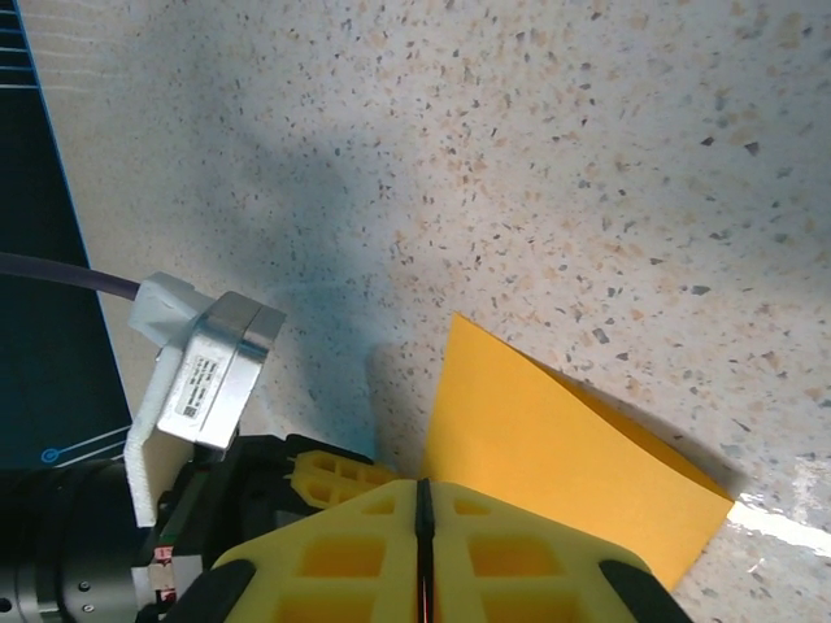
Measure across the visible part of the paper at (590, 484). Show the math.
Real size ≈ 9.4 cm
Edge pixels: (438, 393), (701, 550)
Size in the image = √((701 − 438)² + (550 − 393)²) = 306 px
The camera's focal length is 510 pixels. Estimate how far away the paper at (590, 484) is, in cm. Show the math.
Depth = focal length × real size / size in the image = 510 × 9.4 / 306 = 15.7 cm
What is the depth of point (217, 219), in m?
0.29
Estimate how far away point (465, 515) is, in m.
0.07
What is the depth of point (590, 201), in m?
0.13
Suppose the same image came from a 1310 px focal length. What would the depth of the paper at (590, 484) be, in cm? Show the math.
Depth = focal length × real size / size in the image = 1310 × 9.4 / 306 = 40.2 cm
